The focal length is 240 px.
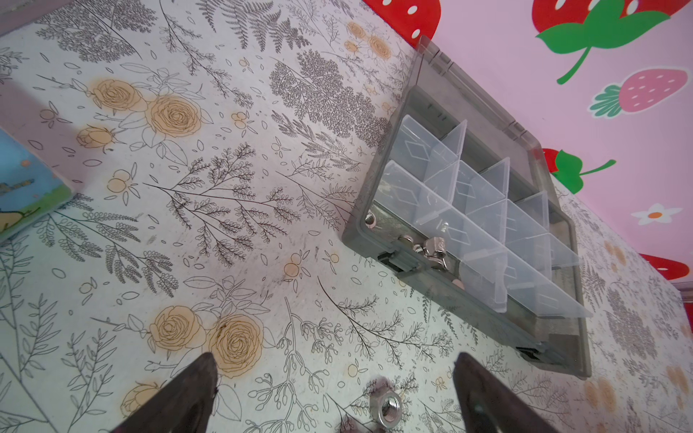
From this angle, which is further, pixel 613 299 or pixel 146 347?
pixel 613 299

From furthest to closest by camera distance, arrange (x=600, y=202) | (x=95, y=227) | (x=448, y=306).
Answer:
(x=600, y=202)
(x=448, y=306)
(x=95, y=227)

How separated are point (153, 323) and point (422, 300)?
23.2cm

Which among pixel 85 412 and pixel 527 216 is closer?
pixel 85 412

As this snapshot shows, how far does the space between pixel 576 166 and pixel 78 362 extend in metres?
0.744

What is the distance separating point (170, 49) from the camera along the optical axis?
0.740ft

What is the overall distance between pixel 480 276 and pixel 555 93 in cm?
37.9

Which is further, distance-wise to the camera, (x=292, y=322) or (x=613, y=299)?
(x=613, y=299)

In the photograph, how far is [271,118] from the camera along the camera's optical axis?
0.811ft

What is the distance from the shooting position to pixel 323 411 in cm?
18.6

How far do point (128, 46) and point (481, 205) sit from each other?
15.19 inches

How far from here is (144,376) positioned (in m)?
0.151

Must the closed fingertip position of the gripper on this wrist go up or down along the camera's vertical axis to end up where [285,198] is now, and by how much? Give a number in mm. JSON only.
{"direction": "up", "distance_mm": 75}

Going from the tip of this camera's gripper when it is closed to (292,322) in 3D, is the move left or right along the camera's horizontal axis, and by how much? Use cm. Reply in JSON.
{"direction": "left", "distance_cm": 3.5}

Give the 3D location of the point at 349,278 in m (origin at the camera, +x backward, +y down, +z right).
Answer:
(-0.229, 0.046, 0.012)

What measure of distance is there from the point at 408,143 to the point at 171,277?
25.1 centimetres

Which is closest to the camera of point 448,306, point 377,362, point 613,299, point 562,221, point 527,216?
point 377,362

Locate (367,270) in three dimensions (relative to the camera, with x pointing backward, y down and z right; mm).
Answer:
(-240, 41, 31)

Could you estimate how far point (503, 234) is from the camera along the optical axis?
252 mm

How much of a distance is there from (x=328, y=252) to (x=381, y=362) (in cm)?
10.3

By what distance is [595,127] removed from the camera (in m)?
0.430

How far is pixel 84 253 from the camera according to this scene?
6.20 inches

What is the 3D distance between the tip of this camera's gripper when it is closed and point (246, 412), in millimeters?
117

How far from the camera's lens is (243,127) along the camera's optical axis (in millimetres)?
231

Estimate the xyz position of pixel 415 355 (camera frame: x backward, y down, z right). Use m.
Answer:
(-0.233, 0.115, 0.076)

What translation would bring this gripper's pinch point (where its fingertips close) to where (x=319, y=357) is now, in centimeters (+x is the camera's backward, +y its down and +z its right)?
(-10.3, 4.8, -1.3)

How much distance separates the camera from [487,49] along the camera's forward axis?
0.405 meters
